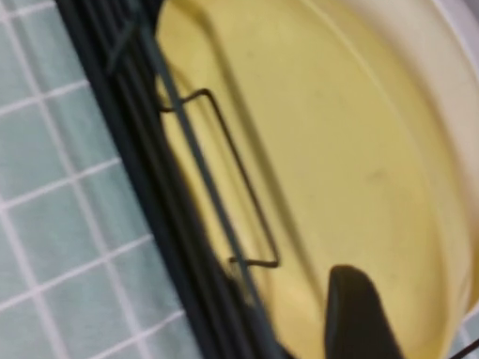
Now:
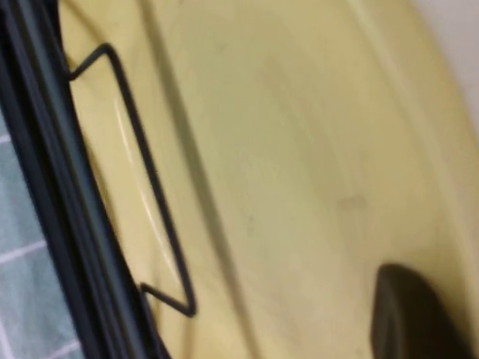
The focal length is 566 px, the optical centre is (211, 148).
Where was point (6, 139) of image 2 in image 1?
[116, 161]
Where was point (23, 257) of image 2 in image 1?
[136, 248]
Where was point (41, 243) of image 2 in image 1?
[149, 236]
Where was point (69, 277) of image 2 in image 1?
[172, 260]
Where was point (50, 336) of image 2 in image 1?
[160, 307]
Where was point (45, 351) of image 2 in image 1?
[158, 318]
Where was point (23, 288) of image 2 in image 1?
[138, 271]
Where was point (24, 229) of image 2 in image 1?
[135, 227]
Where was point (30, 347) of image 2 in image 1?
[148, 315]
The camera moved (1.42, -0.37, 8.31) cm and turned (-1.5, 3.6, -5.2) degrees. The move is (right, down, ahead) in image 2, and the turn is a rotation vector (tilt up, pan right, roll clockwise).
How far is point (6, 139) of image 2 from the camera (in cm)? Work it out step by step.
In image 1: (116, 161)
Lens distortion: small
Without the rotation = (116, 161) rotated by (1.5, -3.6, 5.2) degrees = (79, 136)
Disparity in x = 79 − 6 = 73 px
Pixels from centre = 79 − 211 = -132 px
Depth = (focal length × move right − pixels from centre × move ahead) ÷ disparity = (566 × 1.42 − (-132) × 8.31) ÷ 73 = (803.72 − (-1096.92)) ÷ 73 = 1900.64 ÷ 73 = 26.0 cm
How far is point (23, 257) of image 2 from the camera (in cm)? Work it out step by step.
In image 1: (136, 248)
Lens distortion: small
Without the rotation = (136, 248) rotated by (1.5, -3.6, 5.2) degrees = (92, 225)
Disparity in x = 92 − 23 = 69 px
Pixels from centre = 92 − 211 = -119 px
Depth = (focal length × move right − pixels from centre × move ahead) ÷ disparity = (566 × 1.42 − (-119) × 8.31) ÷ 69 = (803.72 − (-988.89)) ÷ 69 = 1792.61 ÷ 69 = 26.0 cm
